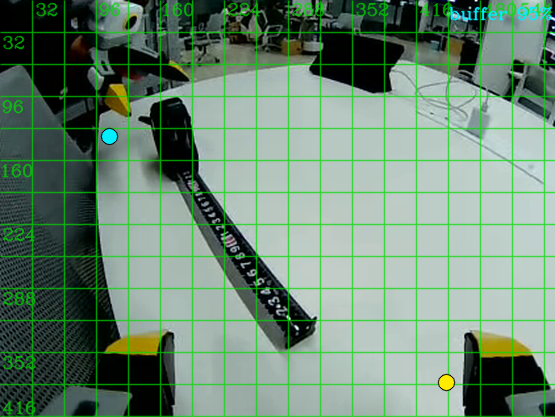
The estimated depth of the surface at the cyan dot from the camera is 17 inches.
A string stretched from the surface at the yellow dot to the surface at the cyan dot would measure 23 inches.
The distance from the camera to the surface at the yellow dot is 6 inches.
